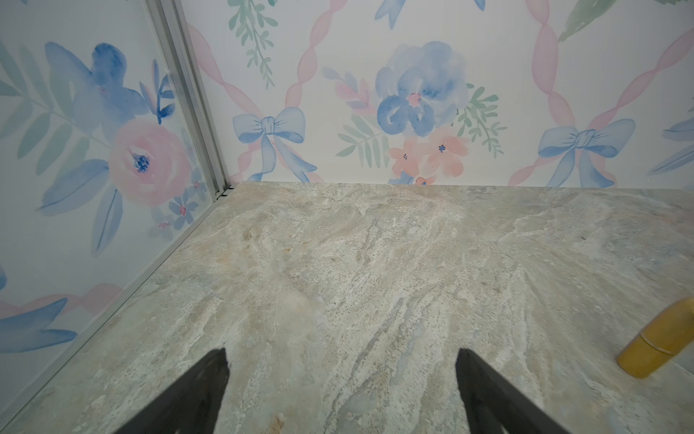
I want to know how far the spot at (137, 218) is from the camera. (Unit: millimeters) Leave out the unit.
345
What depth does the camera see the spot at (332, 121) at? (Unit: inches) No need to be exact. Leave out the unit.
18
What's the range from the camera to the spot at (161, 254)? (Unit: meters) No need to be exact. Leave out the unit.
0.38
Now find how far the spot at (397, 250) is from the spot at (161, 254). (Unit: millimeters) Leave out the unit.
359
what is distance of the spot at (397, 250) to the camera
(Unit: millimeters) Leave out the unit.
319
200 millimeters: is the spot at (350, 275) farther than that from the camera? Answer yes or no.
Yes.
